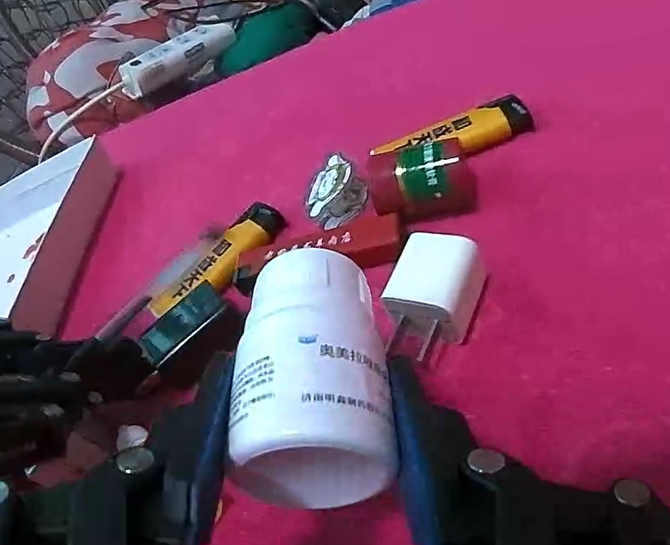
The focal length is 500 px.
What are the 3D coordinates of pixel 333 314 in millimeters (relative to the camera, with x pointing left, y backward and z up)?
(0, -112, -9)

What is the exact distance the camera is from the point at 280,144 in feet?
0.974

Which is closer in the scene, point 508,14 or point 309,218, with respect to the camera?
point 309,218

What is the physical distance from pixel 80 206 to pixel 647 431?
1.136 feet

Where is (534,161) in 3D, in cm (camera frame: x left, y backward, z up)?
(-8.9, -20.2, 4.7)

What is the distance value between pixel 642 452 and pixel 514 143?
14.9 centimetres

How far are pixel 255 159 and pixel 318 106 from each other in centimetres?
5.5

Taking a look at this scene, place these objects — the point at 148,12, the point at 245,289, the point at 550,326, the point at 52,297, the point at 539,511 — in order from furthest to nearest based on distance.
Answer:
the point at 148,12, the point at 52,297, the point at 245,289, the point at 550,326, the point at 539,511

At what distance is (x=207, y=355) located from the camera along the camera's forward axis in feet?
0.666

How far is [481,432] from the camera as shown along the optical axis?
14.4 cm

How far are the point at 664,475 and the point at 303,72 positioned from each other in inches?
13.39

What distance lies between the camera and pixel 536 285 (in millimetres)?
167

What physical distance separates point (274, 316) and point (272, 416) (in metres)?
0.027

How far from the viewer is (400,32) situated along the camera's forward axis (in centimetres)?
32.9

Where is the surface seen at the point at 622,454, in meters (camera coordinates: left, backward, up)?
(-0.083, -0.119, -0.054)

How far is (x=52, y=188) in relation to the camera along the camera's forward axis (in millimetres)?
385

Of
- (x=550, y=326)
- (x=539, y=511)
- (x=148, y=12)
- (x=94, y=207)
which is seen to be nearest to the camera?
(x=539, y=511)

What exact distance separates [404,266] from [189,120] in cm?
28.5

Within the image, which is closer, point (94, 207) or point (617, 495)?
point (617, 495)

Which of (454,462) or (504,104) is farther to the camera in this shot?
(504,104)

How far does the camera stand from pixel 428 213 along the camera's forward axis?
0.667 ft

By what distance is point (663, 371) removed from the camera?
12.7 centimetres

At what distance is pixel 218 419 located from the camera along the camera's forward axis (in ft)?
0.311
